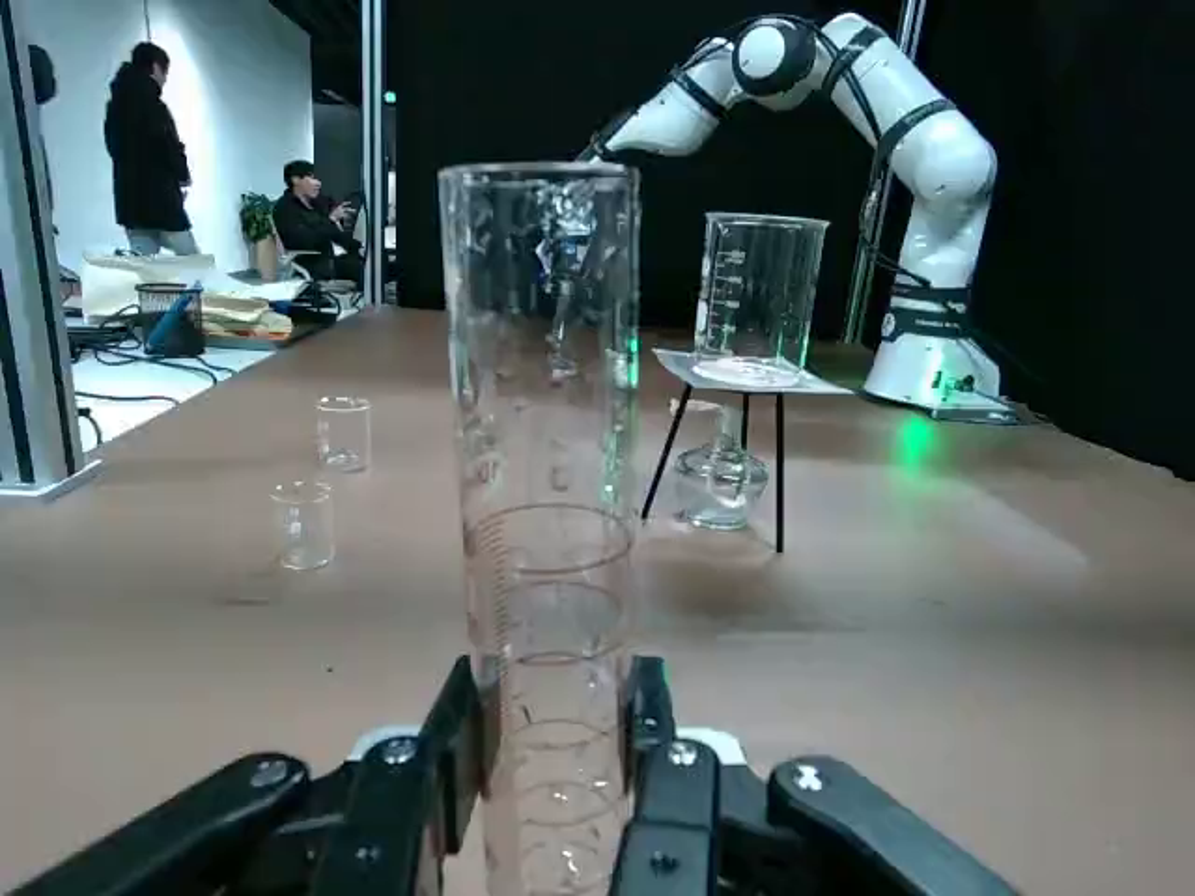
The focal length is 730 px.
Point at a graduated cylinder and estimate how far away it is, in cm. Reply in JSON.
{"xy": [544, 469], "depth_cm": 11.6}
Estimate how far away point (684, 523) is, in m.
0.602
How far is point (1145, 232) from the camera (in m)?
0.937
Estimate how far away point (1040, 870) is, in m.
0.291
